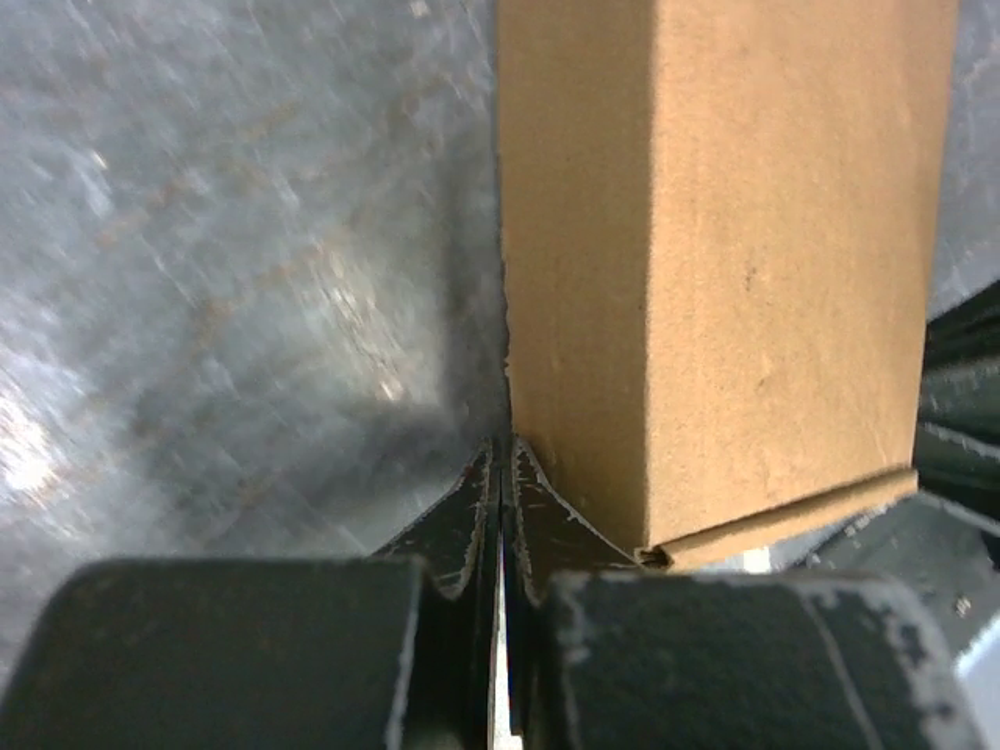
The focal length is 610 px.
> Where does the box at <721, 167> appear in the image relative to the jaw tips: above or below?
Above.
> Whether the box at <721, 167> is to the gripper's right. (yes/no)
Yes.
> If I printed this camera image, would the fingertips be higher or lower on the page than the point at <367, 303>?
Lower.
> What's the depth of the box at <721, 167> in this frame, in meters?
0.108 metres.
